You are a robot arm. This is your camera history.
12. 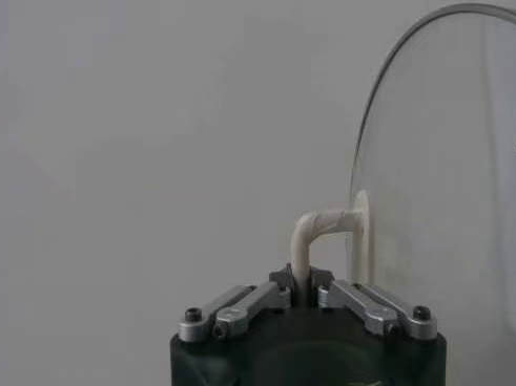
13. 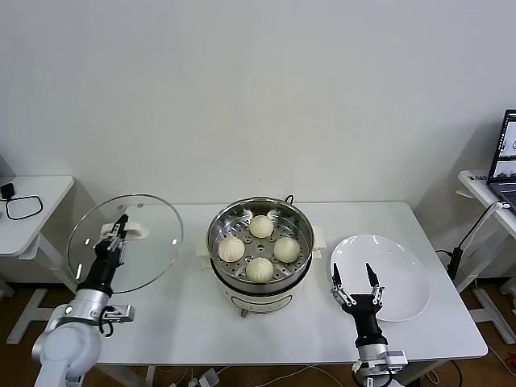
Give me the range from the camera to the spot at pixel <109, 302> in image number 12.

Roughly 0.605 meters from the viewpoint.

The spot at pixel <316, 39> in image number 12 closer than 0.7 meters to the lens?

Yes.

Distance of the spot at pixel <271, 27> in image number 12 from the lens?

The depth is 0.540 meters.

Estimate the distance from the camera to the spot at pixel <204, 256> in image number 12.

Looks like 0.577 meters.

